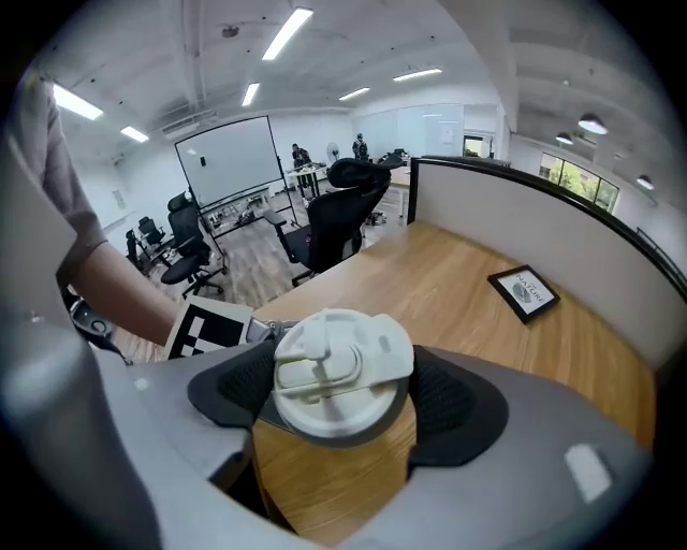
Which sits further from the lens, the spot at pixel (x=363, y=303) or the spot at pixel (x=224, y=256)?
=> The spot at pixel (x=224, y=256)
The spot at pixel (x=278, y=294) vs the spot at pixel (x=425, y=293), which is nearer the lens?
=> The spot at pixel (x=425, y=293)
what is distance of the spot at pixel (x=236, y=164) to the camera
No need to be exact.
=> Roughly 1.6 metres
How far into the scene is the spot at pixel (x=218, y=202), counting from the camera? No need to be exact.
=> Roughly 1.7 metres
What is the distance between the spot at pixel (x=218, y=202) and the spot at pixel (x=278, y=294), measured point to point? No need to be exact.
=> Roughly 1.5 metres
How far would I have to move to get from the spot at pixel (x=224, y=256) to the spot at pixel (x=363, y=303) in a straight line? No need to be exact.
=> Roughly 2.7 metres
